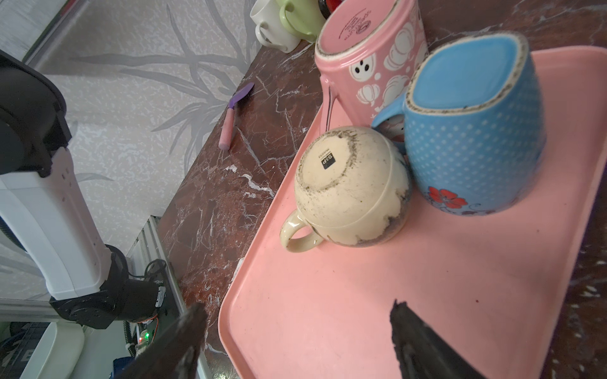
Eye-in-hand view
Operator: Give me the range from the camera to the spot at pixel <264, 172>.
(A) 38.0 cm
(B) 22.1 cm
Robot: A
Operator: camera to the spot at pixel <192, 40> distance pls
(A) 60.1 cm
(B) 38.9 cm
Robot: A
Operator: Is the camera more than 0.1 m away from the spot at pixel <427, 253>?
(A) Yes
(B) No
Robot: A
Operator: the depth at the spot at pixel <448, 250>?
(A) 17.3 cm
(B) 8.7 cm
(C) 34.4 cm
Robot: A
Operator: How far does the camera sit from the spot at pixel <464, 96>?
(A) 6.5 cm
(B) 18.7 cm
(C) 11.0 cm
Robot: C
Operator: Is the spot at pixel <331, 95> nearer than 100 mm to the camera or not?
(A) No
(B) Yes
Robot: A
